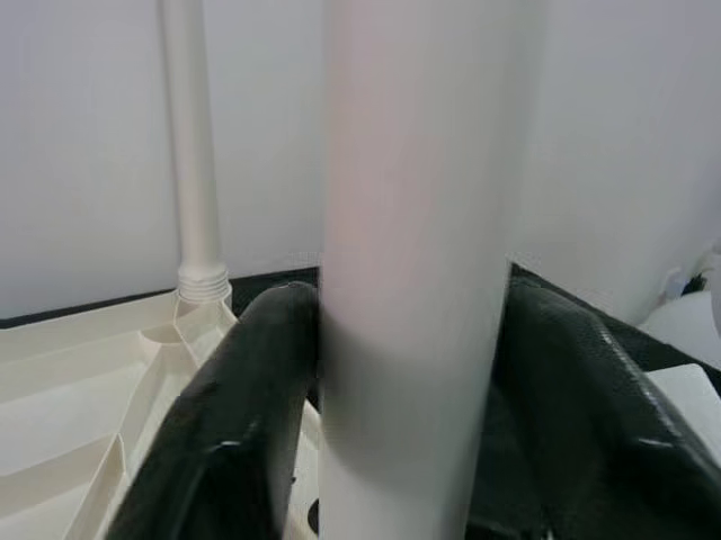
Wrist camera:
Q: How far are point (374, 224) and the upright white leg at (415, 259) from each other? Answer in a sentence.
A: The direct distance between point (374, 224) and the upright white leg at (415, 259) works out to 0.9 cm.
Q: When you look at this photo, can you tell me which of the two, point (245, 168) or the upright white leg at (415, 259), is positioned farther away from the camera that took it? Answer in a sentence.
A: Of the two, point (245, 168) and the upright white leg at (415, 259), the farther is point (245, 168).
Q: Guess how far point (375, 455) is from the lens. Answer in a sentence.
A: From where the picture was taken, point (375, 455) is about 8.4 cm away.
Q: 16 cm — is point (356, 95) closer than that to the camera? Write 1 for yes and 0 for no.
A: 1
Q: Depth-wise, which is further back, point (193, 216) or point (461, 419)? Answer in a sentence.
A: Of point (193, 216) and point (461, 419), the more remote from the camera is point (193, 216).
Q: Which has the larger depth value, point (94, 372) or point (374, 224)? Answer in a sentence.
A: As for point (94, 372) and point (374, 224), the farther away is point (94, 372).
